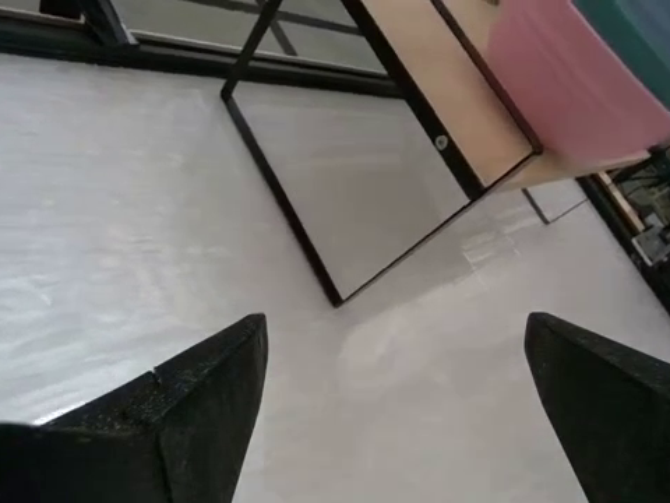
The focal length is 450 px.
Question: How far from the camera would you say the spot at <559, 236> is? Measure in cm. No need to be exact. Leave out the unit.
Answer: 59

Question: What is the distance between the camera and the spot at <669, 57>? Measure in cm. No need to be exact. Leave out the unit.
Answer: 22

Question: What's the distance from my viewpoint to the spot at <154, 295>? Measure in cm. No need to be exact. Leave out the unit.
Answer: 26

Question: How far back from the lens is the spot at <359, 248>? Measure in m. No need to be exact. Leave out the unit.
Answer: 0.37

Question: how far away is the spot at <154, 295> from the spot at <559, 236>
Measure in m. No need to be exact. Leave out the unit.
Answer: 0.52

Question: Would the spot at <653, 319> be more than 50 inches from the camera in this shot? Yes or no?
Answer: no

